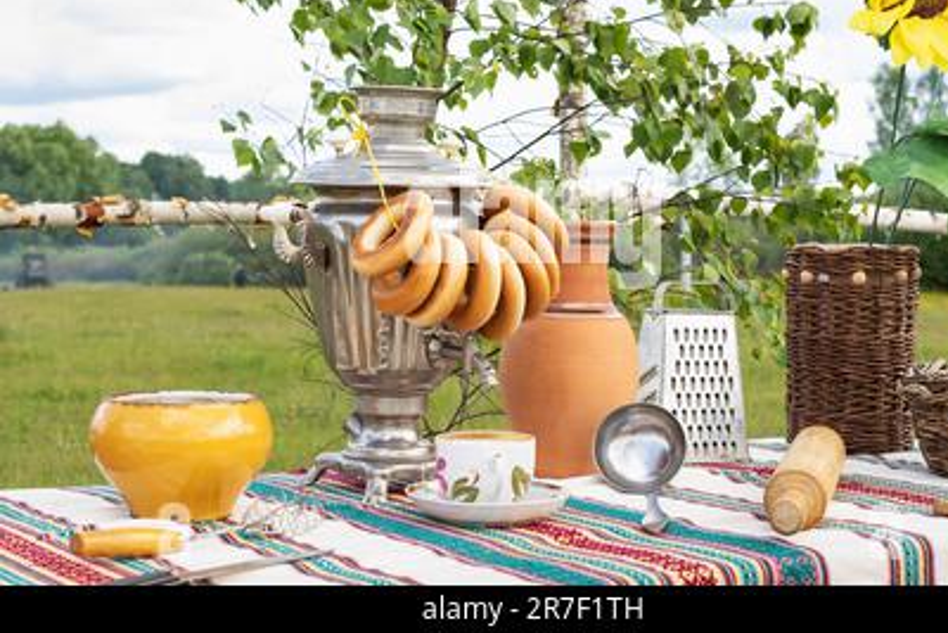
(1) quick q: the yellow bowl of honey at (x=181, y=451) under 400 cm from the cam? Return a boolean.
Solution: True
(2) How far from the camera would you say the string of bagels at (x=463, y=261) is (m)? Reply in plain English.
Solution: From the lens, the string of bagels at (x=463, y=261) is about 2.195 m away.
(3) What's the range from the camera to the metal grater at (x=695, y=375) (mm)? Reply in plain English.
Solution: Along the camera's viewing axis, the metal grater at (x=695, y=375) is 2508 mm out.
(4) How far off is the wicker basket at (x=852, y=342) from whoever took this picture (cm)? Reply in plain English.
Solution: Measured from the camera, the wicker basket at (x=852, y=342) is 255.6 cm away.
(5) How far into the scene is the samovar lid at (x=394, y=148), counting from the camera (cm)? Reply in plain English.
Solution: The distance from the camera to the samovar lid at (x=394, y=148) is 231.3 cm.
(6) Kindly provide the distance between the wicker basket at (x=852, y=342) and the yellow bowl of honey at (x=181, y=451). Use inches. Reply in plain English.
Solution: Straight-line distance, the wicker basket at (x=852, y=342) to the yellow bowl of honey at (x=181, y=451): 33.2 in.
